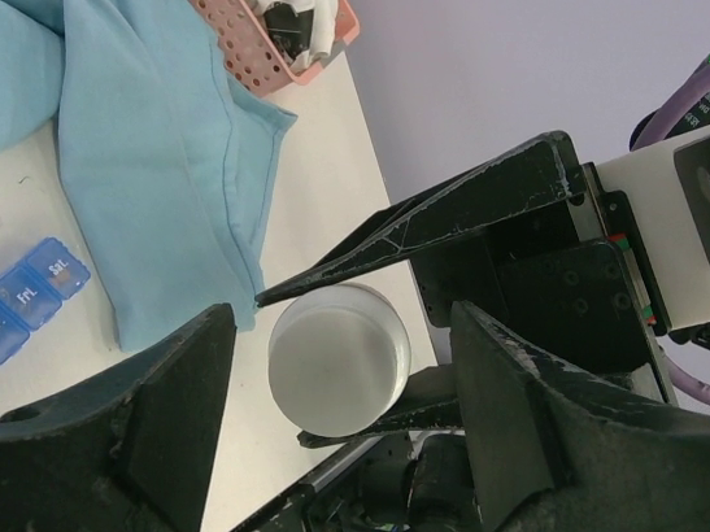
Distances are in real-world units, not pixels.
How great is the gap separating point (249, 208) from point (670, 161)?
1.373 ft

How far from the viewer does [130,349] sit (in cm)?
37.5

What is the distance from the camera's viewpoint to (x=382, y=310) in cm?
16.6

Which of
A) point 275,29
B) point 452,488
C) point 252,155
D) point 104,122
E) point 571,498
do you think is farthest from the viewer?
point 252,155

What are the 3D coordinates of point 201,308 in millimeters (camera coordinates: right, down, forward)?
(-124, 34, 410)

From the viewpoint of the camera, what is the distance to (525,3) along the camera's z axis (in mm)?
673

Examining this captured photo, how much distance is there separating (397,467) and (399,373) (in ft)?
1.34

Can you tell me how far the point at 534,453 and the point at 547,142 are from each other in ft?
0.33

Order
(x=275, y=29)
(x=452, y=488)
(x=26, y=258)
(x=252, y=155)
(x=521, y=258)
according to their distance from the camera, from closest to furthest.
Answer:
1. (x=521, y=258)
2. (x=26, y=258)
3. (x=452, y=488)
4. (x=275, y=29)
5. (x=252, y=155)

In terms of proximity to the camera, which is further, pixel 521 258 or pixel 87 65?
pixel 87 65

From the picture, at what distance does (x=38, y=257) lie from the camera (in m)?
0.33

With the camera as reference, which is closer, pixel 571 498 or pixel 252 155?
pixel 571 498

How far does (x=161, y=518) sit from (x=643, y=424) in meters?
0.08

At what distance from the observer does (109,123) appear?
365 millimetres

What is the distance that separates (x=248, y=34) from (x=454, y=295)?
0.39 meters

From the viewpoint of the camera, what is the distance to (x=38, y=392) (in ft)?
1.08

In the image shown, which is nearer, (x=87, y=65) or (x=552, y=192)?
(x=552, y=192)

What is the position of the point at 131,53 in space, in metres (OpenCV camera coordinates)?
(-0.163, -0.155, 0.360)

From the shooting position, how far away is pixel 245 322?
1.437ft

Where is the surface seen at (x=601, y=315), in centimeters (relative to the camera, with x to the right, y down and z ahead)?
(8.0, 1.6, 16.6)

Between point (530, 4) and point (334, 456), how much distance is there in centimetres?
62.5

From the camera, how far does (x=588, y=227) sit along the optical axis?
0.17 meters

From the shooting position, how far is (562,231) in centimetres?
17.7
